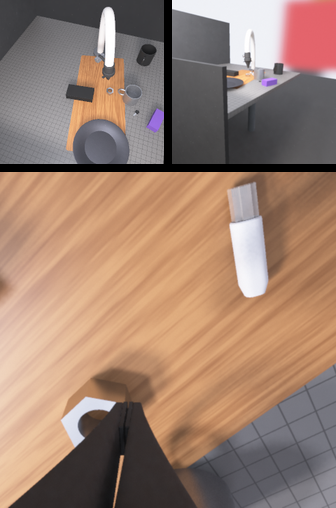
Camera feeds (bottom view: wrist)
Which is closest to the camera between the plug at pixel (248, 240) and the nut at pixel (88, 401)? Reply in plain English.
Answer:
Of the nut at pixel (88, 401) and the plug at pixel (248, 240), the one nearer the lens is the plug.
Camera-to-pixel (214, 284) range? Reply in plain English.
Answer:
Judging by eye, pixel (214, 284) is 0.163 m from the camera.
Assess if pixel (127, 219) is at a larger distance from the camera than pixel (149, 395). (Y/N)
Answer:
N.
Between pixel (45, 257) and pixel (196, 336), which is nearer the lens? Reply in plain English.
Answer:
Checking pixel (196, 336) against pixel (45, 257), the one with less depth is pixel (45, 257).
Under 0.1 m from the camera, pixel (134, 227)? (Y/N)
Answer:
N.
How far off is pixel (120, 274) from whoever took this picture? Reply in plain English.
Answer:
Along the camera's viewing axis, pixel (120, 274) is 0.155 m out.
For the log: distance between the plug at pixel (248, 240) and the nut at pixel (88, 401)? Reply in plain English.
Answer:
The direct distance between the plug at pixel (248, 240) and the nut at pixel (88, 401) works out to 0.120 m.
